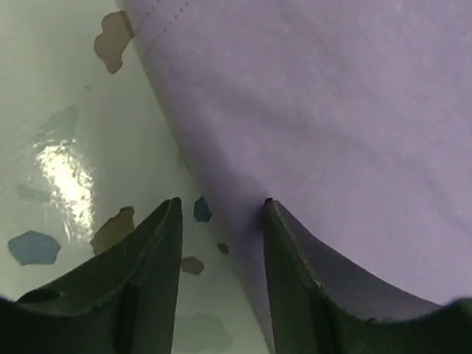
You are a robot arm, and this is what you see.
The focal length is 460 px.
Prompt: Q: lateral offset of the fabric @ (x=364, y=36) from the end effector's fingertips. (Unit: centimetres)
Response: 4.8 cm right

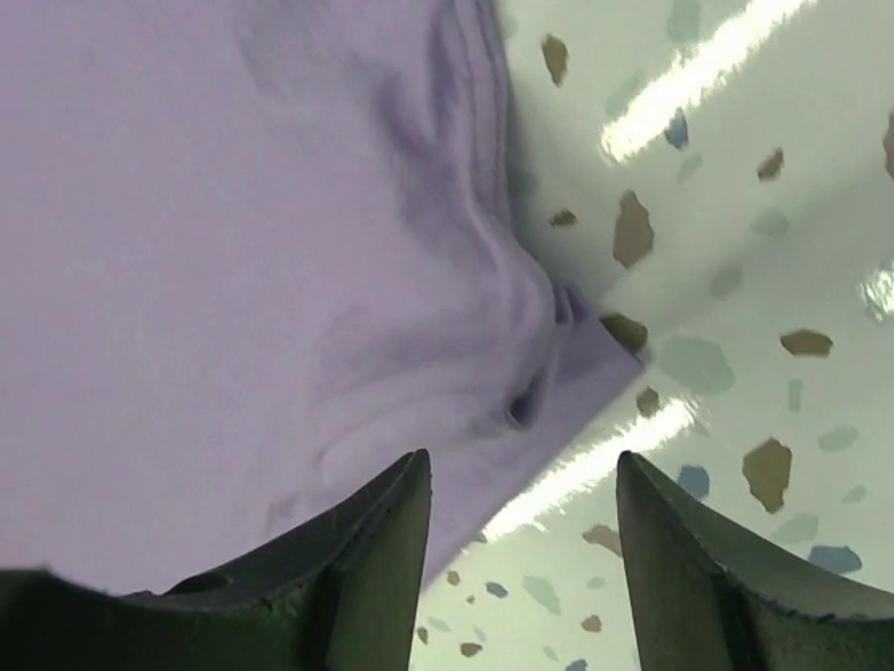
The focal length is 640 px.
Prompt: Q: lateral offset of the fabric @ (x=269, y=288) from the end effector's fingertips. (Unit: centimetres)
Response: 10.3 cm left

